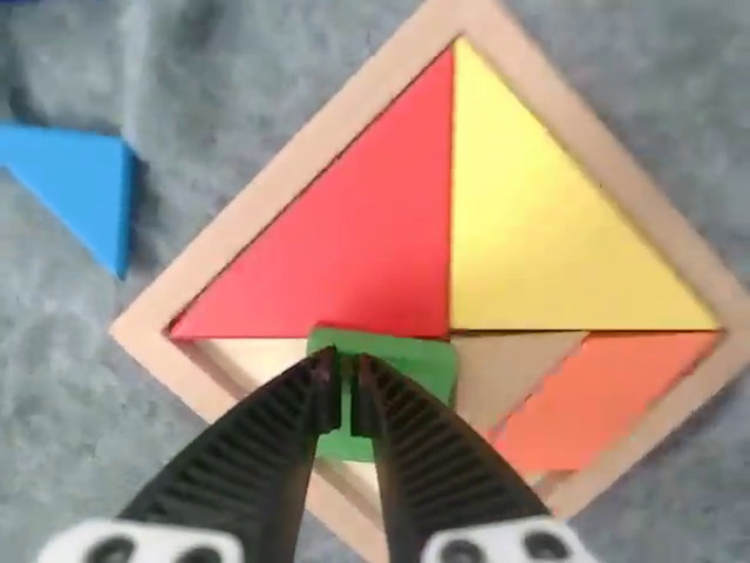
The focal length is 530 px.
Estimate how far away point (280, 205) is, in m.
0.12
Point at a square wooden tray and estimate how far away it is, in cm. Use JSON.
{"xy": [275, 189], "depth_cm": 12.5}
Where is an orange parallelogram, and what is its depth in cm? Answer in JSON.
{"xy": [598, 393], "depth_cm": 13.6}
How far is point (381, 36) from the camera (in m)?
0.13
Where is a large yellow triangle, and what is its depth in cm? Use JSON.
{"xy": [539, 235], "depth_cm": 12.6}
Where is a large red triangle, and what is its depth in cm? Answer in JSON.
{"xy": [353, 246], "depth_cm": 12.6}
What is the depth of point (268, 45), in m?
0.13
